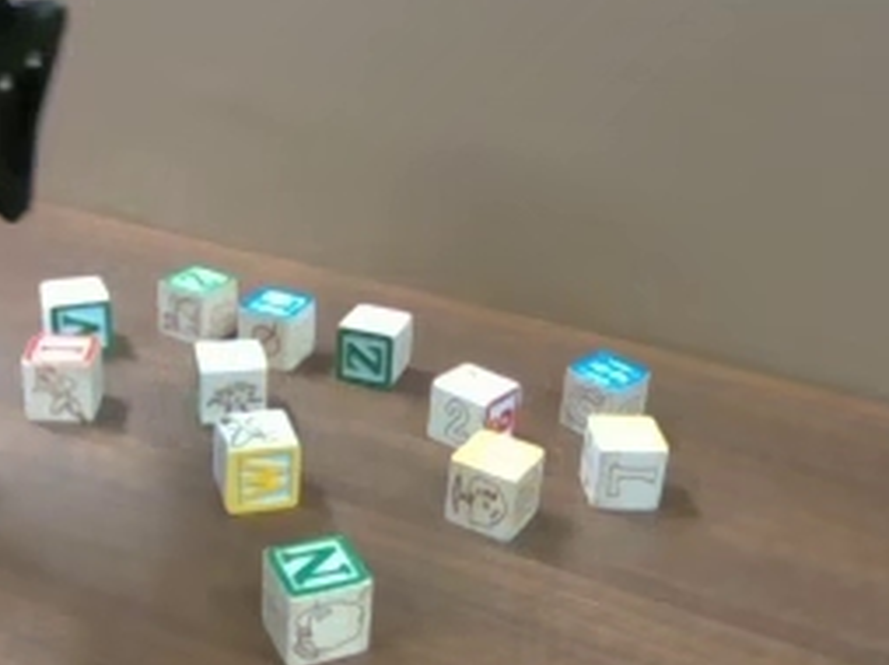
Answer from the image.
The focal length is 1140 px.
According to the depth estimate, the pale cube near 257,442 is 18 in from the camera.
